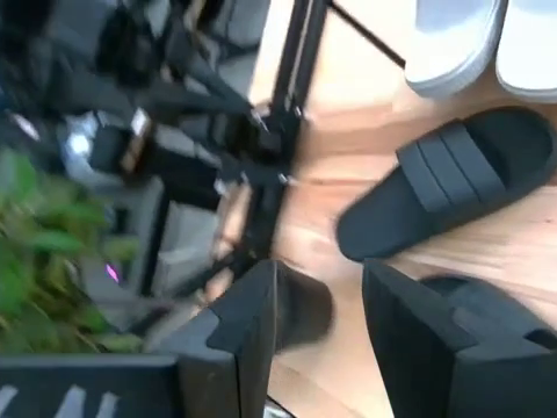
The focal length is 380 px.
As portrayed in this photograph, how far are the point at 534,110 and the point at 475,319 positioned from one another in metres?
0.35

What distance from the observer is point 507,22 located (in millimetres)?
299

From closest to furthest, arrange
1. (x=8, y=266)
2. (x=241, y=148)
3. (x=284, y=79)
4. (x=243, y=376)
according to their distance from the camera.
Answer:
(x=243, y=376)
(x=8, y=266)
(x=241, y=148)
(x=284, y=79)

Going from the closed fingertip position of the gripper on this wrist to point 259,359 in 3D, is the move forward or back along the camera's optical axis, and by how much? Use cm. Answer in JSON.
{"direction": "back", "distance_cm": 3.2}

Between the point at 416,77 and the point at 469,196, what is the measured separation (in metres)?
0.12

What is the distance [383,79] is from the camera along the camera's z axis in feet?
1.61

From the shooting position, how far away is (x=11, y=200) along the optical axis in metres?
0.28

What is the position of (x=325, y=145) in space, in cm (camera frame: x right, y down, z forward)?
(6.9, -9.2, 55.2)

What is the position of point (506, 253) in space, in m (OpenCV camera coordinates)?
(0.205, 0.040, 0.332)

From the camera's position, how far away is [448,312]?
0.234 feet

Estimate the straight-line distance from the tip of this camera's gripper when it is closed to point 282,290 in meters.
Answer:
0.32

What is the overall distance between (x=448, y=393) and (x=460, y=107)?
1.316 ft

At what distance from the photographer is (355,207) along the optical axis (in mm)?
441

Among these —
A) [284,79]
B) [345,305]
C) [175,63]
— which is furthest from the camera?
[284,79]

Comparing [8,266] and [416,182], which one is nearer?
[8,266]

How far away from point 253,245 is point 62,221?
12.58 inches

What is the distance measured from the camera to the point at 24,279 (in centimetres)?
25.7

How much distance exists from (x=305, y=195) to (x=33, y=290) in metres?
0.37

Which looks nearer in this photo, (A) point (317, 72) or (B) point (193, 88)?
(B) point (193, 88)

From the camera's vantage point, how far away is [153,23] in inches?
11.86

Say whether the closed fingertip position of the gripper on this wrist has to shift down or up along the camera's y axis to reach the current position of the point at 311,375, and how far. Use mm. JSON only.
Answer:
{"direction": "down", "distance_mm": 193}

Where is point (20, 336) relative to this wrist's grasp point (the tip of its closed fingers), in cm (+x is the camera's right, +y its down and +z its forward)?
(-18.3, 6.5, 14.1)

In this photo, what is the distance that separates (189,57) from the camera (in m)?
0.31

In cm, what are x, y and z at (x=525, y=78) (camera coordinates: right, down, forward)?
(18.8, -9.9, 28.0)

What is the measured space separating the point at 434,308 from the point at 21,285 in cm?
27.1

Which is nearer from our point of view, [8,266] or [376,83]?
[8,266]

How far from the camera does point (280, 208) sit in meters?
0.60
